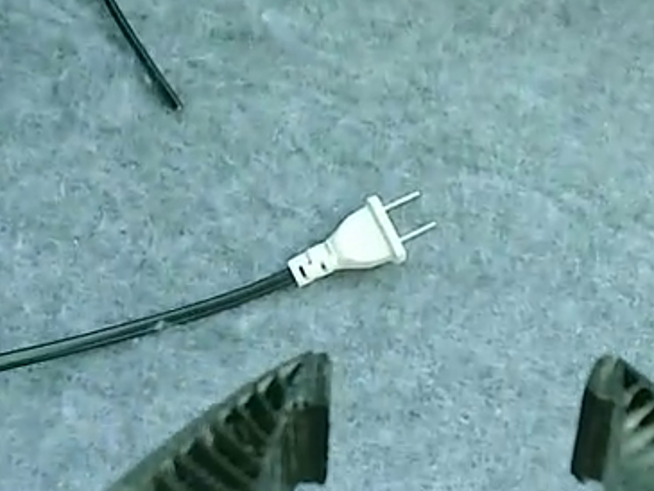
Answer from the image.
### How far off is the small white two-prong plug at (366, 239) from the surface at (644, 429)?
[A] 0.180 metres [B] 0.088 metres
A

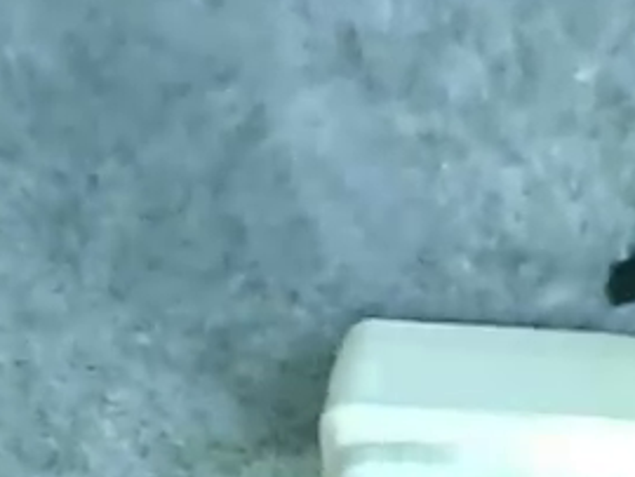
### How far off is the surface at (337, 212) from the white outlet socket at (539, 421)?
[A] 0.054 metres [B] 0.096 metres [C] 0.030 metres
C

